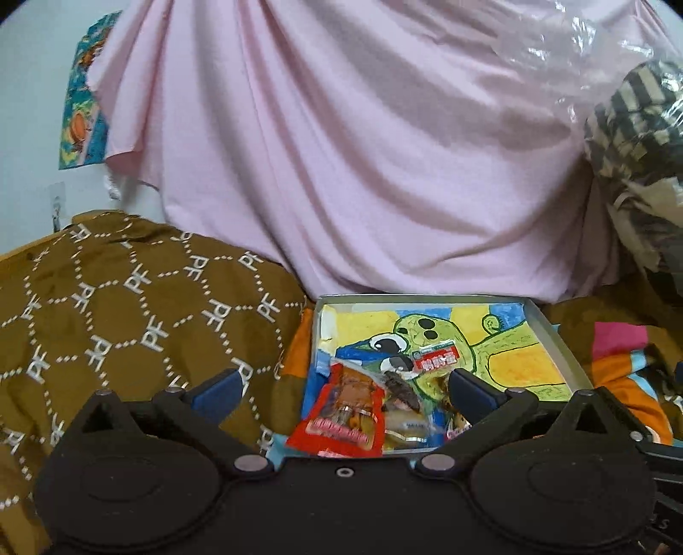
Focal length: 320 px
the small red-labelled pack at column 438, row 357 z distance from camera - 38.6 cm.
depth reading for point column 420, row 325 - 46.4 cm.
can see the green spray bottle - No.
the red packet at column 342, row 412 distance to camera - 28.5 cm.
